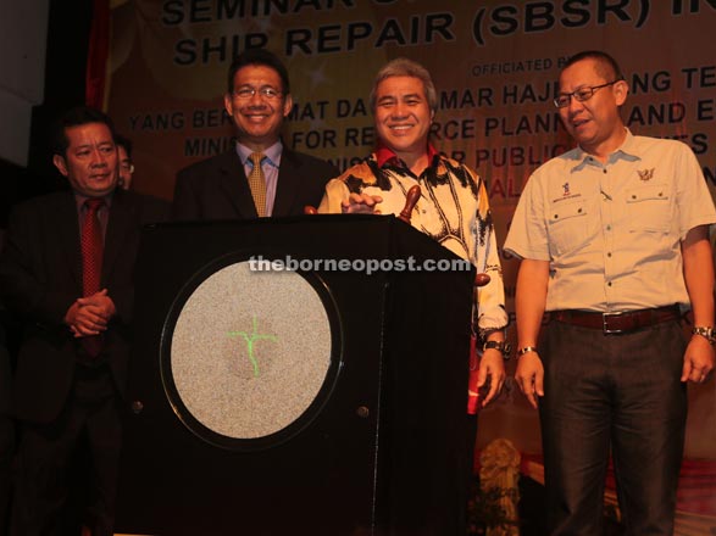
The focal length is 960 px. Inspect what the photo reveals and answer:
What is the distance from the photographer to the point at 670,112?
16.1 ft

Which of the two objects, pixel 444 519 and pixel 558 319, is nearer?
pixel 444 519

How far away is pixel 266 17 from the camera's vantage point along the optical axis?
5846 mm

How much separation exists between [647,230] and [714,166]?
211 cm

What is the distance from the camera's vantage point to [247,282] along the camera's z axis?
1.27 meters

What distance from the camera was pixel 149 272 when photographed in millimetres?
1346

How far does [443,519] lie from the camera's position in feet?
4.90

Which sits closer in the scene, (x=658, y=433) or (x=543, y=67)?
(x=658, y=433)

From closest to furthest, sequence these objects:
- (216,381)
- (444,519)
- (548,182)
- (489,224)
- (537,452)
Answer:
(216,381) → (444,519) → (489,224) → (548,182) → (537,452)

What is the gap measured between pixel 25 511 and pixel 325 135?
305cm

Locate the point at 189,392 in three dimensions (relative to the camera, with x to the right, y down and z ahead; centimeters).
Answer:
(-22, 17, 127)

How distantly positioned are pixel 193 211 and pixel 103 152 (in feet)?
3.31

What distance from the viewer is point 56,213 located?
10.9 feet

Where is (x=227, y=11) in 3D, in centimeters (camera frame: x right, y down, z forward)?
(-81, -160, 594)

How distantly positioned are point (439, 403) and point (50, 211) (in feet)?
7.39

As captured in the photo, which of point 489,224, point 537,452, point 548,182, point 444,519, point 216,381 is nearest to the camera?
point 216,381

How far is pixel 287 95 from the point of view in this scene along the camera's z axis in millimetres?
3005

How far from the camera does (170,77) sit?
19.7ft

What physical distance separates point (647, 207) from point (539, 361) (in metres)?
0.57

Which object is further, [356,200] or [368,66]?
[368,66]

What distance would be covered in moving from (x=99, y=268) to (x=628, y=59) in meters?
3.07

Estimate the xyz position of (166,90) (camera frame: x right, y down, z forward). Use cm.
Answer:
(-120, -111, 600)

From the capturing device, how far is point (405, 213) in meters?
1.55
